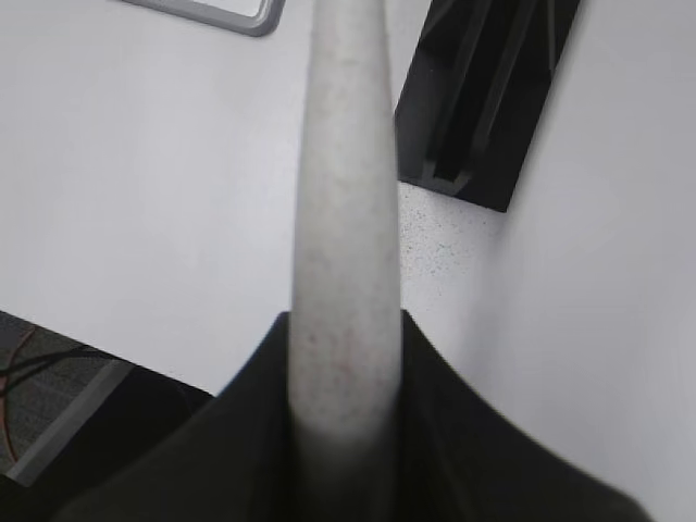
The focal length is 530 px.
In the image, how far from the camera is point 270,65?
1.073 ft

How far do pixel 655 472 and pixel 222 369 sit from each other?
254 millimetres

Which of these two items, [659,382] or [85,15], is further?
[85,15]

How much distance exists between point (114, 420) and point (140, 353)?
35.2 cm

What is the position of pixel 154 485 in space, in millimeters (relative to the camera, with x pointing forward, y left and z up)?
(62, 22, -28)

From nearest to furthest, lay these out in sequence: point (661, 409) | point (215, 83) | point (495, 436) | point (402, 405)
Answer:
point (495, 436), point (402, 405), point (661, 409), point (215, 83)

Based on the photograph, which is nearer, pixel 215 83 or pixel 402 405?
pixel 402 405

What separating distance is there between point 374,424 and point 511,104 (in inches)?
10.08

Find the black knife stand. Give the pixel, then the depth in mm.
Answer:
(479, 98), 187 mm

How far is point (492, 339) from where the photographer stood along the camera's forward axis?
309 millimetres

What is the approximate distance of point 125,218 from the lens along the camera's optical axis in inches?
13.44

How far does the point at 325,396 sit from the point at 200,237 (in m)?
0.265

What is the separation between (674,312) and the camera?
294 millimetres

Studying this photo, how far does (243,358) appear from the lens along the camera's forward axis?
0.330 metres

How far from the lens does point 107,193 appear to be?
0.343 meters

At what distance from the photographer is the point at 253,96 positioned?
329 millimetres

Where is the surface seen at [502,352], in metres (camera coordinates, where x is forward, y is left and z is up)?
(0.308, -0.088, -0.064)

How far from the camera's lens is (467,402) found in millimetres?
81
